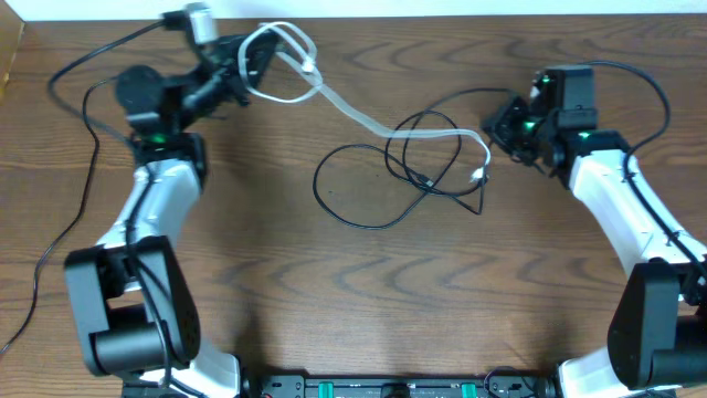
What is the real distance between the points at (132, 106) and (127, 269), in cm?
20.2
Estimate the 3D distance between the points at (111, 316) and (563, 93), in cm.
58.1
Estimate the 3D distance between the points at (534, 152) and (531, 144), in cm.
1.7
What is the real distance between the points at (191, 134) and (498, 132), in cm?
43.8
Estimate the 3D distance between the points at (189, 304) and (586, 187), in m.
0.45
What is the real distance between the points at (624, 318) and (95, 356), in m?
0.49
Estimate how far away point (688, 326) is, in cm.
45.9
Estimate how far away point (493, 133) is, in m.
0.76
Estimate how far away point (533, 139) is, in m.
0.71
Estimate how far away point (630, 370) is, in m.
0.46
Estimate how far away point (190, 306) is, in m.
0.50
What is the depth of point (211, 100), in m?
0.67
